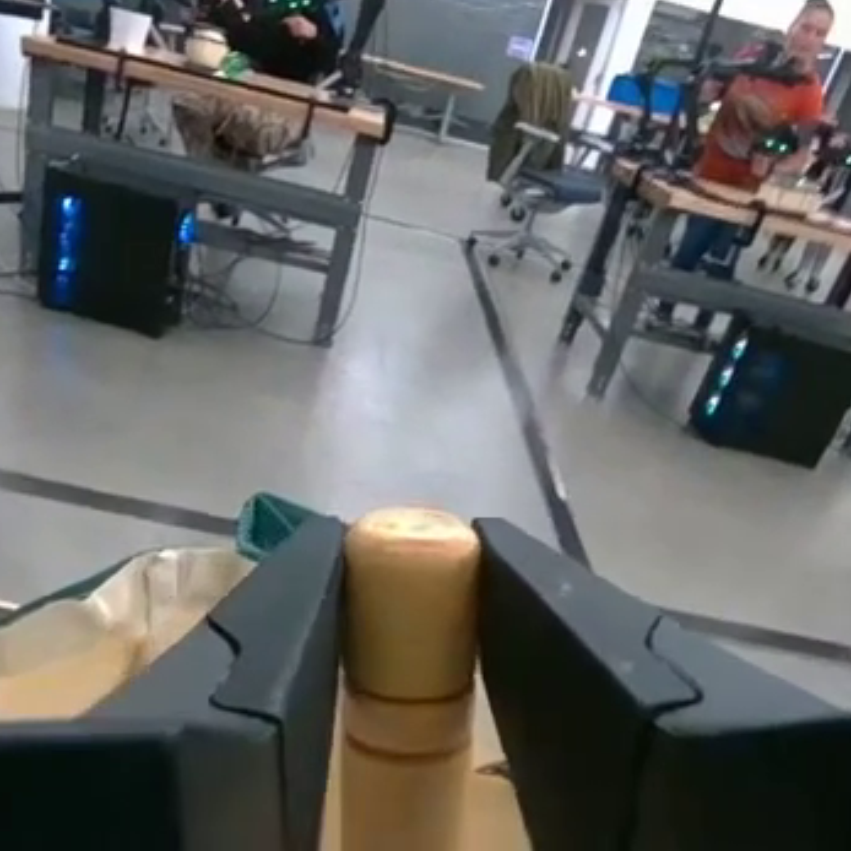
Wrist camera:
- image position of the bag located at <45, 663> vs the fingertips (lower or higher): lower
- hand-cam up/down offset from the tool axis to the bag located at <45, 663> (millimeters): down 70
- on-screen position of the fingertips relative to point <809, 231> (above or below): below
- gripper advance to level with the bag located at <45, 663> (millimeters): 64
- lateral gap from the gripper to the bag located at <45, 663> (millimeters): left 83
